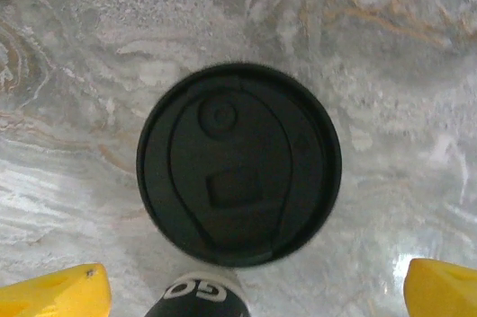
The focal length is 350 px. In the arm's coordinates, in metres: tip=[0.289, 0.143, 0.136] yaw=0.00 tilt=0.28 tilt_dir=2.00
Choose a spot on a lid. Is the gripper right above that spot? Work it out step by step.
Lid: at (238, 163)
Spot straight below the gripper: (271, 202)
Offset right in the picture: about -0.014 m
Offset up in the picture: about 0.017 m
Picture right, in the arm's axes = (cos(yaw), sin(yaw)) = (cos(0.00), sin(0.00)) = (1.000, 0.000)
Picture up, in the arm's axes = (-sin(yaw), cos(yaw)) = (0.000, 1.000)
Move = offset right * picture right + offset up * picture up = -0.014 * (1.000, 0.000) + 0.017 * (0.000, 1.000) = (-0.014, 0.017) m
New position = tip + move = (0.289, 0.143) + (-0.014, 0.017) = (0.275, 0.160) m
Distance to move = sqrt((-0.014)^2 + 0.017^2) = 0.022 m
Lined up (within 0.02 m)? 0.022 >= 0.02, so no
